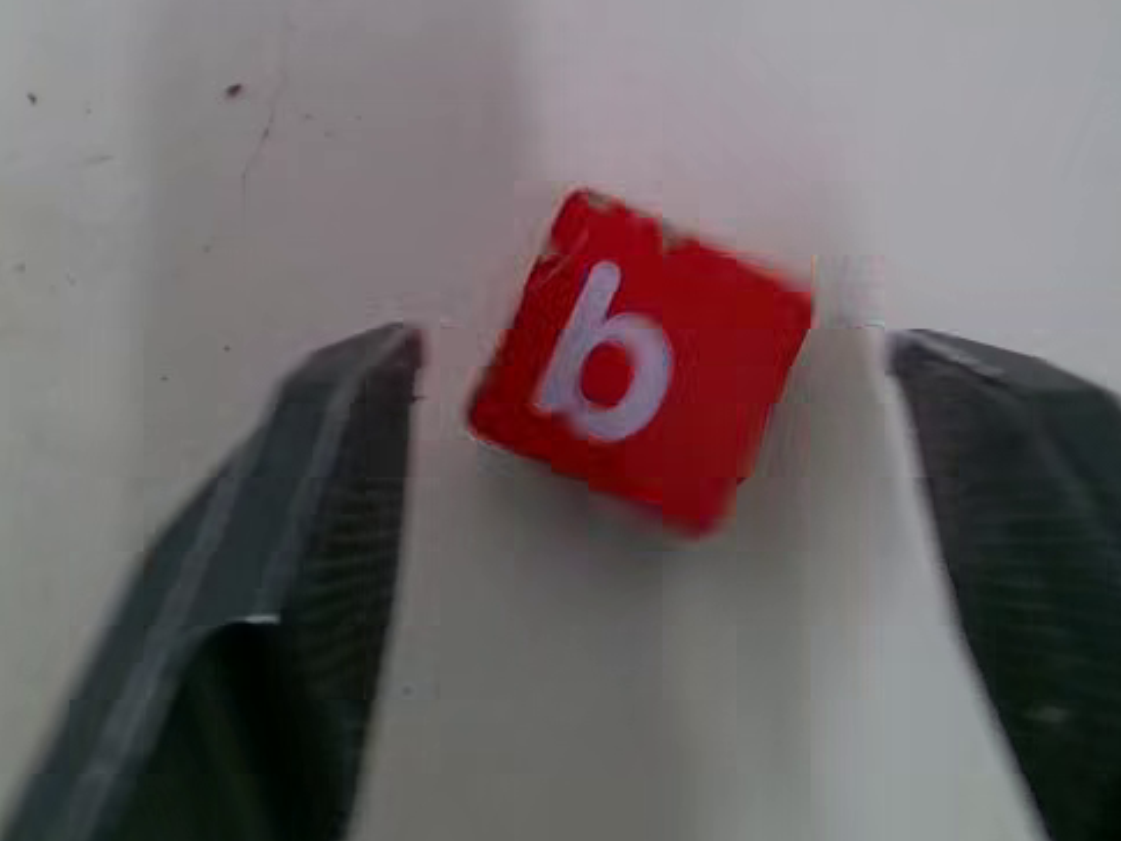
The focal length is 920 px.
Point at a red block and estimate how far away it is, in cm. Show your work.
Position in the image: (649, 344)
Edge pixels: (520, 306), (764, 418)
Size in pixels = sqrt((764 - 520)^2 + (418 - 306)^2) = 268 px
Physical size ≈ 2.9 cm
Distance = focal length * physical size / size in pixels = 920 * 2.9 / 268 = 10.0 cm
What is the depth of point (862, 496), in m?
0.107
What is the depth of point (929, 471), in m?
0.093
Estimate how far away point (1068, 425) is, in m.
0.072
